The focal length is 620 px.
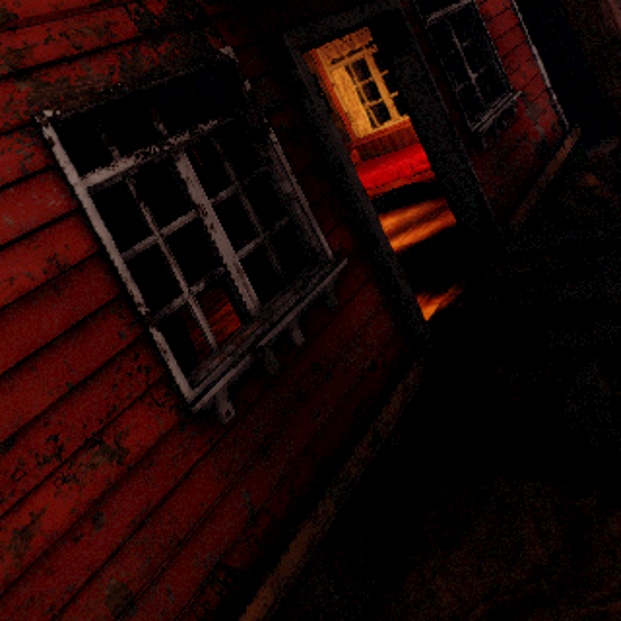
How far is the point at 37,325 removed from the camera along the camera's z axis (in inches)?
96.2

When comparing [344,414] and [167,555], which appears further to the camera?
[344,414]

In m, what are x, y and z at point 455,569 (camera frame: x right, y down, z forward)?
(0.80, 1.44, 4.04)

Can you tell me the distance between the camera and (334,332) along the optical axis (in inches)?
152

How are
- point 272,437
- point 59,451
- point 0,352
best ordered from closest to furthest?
point 0,352
point 59,451
point 272,437

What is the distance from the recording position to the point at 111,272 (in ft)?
8.94

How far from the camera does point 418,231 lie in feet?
22.7

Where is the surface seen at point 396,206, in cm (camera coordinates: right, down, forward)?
(112, -142, 830)

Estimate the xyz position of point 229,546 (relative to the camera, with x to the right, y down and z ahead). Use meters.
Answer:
(-0.39, 1.05, 3.07)

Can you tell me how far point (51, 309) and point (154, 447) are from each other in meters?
0.77

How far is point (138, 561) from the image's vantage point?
2.71 metres

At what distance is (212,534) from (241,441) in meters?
0.43

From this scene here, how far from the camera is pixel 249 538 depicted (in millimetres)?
3187

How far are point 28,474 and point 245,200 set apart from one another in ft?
5.92

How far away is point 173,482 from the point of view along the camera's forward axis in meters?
2.87

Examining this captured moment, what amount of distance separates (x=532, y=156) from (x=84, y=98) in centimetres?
549

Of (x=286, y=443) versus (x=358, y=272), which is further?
(x=358, y=272)

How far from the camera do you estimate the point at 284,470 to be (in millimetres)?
3397

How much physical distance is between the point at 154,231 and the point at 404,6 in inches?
140

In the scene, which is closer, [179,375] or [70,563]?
[70,563]

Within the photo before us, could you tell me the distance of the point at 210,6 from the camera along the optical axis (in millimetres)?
3379

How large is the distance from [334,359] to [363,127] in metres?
6.09

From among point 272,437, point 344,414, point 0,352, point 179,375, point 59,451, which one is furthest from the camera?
point 344,414
